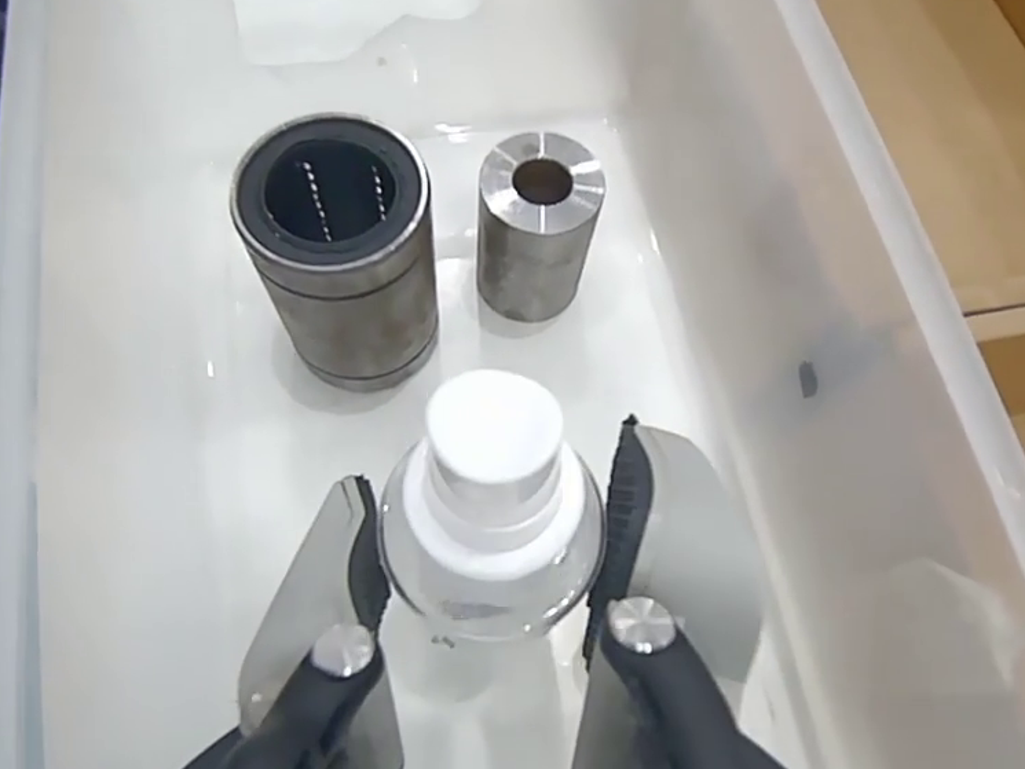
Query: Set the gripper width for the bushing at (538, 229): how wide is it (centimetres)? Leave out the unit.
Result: 3.5
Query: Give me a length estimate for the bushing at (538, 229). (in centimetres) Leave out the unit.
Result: 6.1
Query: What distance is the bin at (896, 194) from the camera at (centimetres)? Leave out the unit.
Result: 14.2
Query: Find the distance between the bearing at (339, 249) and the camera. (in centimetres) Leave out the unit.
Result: 16.3
